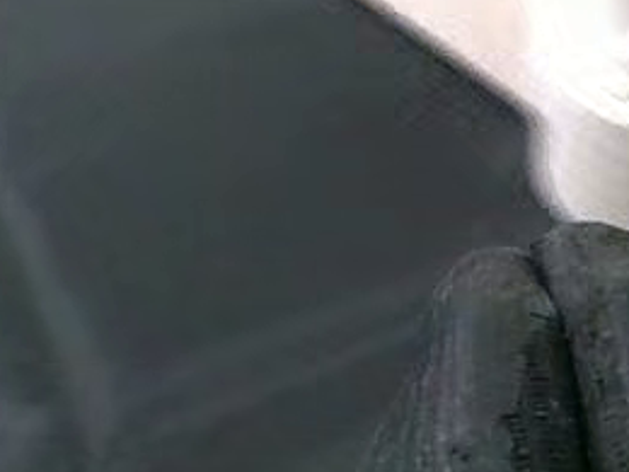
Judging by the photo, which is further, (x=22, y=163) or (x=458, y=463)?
(x=22, y=163)

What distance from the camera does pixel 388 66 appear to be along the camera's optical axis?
235 millimetres

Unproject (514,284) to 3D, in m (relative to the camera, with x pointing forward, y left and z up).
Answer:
(0.080, -0.016, -0.004)

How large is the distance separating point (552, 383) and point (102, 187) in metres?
0.15

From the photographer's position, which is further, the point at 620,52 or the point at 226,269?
the point at 226,269

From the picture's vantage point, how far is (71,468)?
0.530 feet

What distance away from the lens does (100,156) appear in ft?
0.71

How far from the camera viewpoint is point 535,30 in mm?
182

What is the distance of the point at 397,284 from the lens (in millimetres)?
185

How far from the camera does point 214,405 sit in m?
0.17

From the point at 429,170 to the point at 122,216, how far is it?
2.43 inches

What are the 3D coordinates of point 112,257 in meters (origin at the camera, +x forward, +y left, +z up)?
(0.194, 0.037, -0.004)

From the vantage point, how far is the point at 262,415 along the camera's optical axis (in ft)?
0.55

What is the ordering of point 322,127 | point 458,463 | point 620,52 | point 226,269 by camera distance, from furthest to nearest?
point 322,127 > point 226,269 > point 620,52 > point 458,463

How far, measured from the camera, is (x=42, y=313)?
0.606 feet

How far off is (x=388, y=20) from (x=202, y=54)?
0.05m

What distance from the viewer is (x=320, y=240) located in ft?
0.64

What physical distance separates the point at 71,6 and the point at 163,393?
0.421 ft

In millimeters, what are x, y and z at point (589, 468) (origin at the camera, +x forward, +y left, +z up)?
(64, -18, -15)

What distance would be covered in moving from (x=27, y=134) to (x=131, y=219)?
0.04 meters

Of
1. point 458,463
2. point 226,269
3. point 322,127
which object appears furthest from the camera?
point 322,127

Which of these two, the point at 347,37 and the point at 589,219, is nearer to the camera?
the point at 589,219
